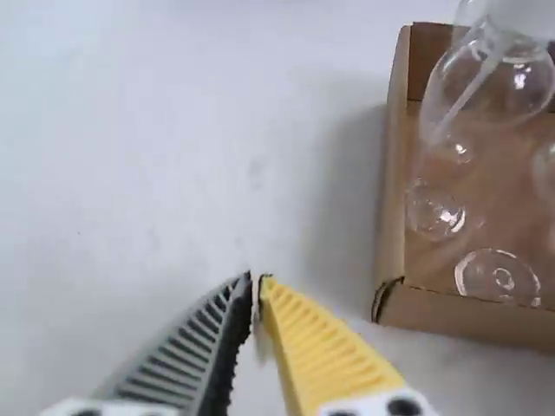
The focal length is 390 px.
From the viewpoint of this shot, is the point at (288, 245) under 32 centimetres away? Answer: Yes
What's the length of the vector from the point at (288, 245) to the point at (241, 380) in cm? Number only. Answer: 6.8
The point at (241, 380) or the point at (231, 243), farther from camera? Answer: point at (231, 243)
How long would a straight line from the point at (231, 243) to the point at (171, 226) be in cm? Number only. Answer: 3.7
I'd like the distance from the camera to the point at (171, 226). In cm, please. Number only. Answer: 21.6
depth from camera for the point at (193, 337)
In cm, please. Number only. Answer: 9.9
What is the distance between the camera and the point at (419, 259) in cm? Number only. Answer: 19.5
